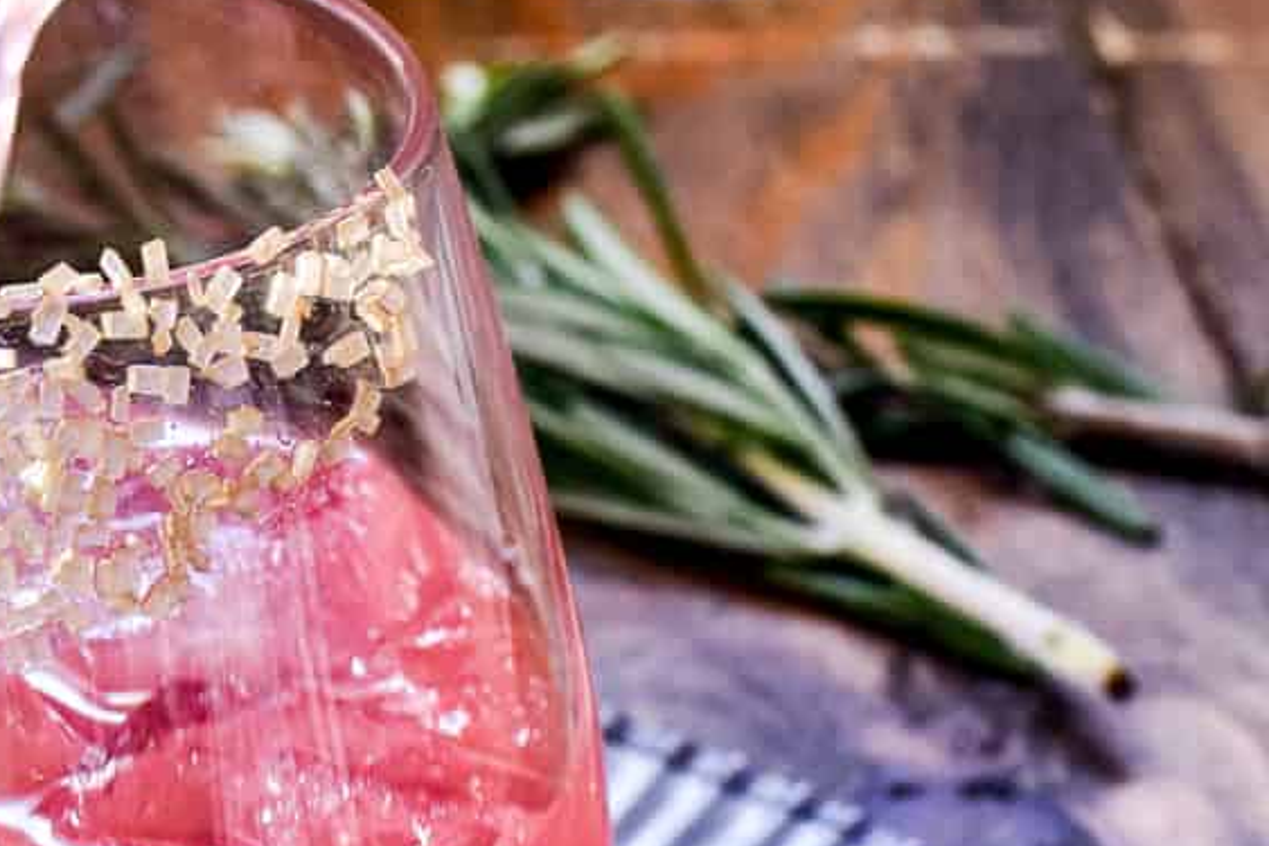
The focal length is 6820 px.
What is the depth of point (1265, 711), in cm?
56.4
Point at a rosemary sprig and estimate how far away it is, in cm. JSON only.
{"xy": [747, 386], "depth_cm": 59.6}
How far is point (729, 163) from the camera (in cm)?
67.2
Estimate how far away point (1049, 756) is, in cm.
55.7
